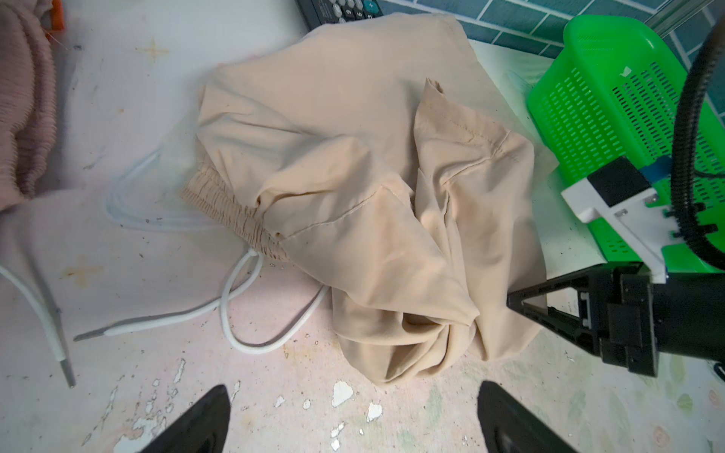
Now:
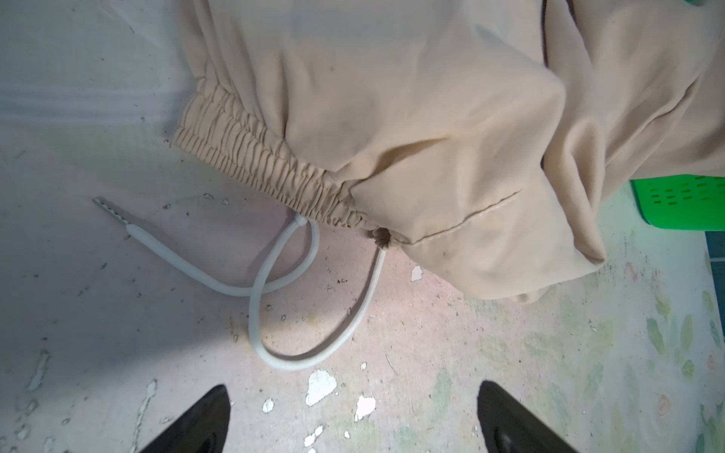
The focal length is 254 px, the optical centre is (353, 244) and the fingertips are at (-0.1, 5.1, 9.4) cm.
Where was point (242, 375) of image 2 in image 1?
[290, 381]
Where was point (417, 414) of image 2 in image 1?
[415, 421]
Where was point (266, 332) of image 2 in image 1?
[305, 352]
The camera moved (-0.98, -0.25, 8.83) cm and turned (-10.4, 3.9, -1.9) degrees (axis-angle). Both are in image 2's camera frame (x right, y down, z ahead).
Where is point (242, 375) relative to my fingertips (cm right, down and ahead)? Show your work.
In image 1: (290, 381)
Lens distortion: small, but non-square pixels can throw off triangulation
Depth: about 14.6 cm
Right of the camera: about -6.4 cm
Down from the camera: about 6.9 cm
Offset = (right, down, depth) - fingertips = (-6.4, 6.9, 14.6) - (-0.1, 5.1, 9.4) = (-6.3, 1.8, 5.2) cm
Is that point where the fingertips would close? no
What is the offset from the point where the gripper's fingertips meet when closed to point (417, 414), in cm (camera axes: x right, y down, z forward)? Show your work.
In image 1: (415, 421)
Lens distortion: small
With the camera's turn undone = (415, 421) rotated by (10.4, -3.9, 1.9) degrees = (387, 359)
Disparity in y = 359 - 414 = -55 px
Pixels from centre = 359 - 244 = 115 px
Depth = (focal length * move down - pixels from centre * move ahead) / disparity = (254 * (-0.25) - 115 * 8.83) / (-55) = (-63.5 - 1015.45) / (-55) = -1078.95 / (-55) = 19.6 cm
Right of the camera: about 5.0 cm
Down from the camera: about 12.2 cm
Offset = (right, down, depth) - fingertips = (5.0, 12.2, 19.6) - (-0.1, 5.1, 9.4) = (5.1, 7.1, 10.2) cm
Is that point where the fingertips would close? no
